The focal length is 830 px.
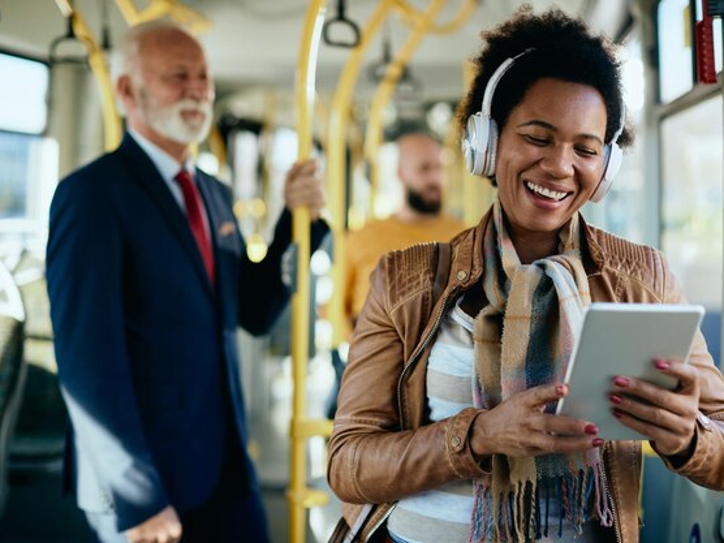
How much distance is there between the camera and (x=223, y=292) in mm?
2297

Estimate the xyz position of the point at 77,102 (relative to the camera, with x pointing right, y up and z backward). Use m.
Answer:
(-1.02, 0.61, -3.00)

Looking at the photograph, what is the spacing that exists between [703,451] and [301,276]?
1497 millimetres

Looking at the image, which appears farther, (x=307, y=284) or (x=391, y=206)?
(x=391, y=206)

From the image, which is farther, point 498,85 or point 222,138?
point 222,138

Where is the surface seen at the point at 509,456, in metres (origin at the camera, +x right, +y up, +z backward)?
(0.23, -0.29, -1.30)

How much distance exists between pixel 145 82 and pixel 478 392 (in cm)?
150

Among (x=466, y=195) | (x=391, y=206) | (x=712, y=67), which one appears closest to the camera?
(x=712, y=67)

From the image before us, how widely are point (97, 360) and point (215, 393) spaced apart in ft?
1.28

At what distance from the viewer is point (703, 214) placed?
3404 millimetres

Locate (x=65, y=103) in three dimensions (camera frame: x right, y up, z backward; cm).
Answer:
(-104, 59, -293)

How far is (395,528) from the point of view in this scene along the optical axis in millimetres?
1477

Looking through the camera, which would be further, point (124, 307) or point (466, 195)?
point (466, 195)

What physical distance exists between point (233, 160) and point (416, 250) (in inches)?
300

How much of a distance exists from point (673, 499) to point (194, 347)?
138 centimetres

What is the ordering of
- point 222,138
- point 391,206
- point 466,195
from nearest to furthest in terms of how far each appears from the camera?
point 466,195, point 222,138, point 391,206

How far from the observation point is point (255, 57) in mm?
6184

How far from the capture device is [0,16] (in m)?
2.34

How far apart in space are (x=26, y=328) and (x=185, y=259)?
3.71 feet

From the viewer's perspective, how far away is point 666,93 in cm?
285

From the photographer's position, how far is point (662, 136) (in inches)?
119

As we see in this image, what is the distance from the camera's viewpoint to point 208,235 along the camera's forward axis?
2366 millimetres

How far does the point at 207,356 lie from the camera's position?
2.22 meters
